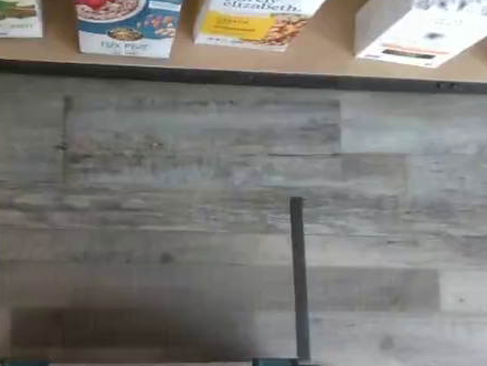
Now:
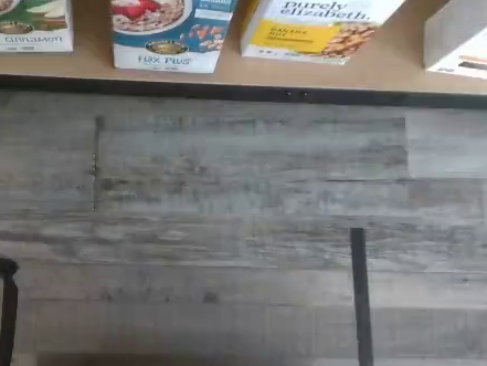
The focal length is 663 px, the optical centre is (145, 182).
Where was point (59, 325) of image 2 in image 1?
[31, 283]
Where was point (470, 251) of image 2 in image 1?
[395, 217]
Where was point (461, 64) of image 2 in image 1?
[384, 51]
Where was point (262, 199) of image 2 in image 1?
[213, 171]
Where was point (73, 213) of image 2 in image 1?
[43, 184]
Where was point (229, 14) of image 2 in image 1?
[178, 6]
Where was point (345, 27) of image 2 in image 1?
[279, 18]
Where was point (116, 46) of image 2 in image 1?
[81, 33]
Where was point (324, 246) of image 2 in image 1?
[267, 212]
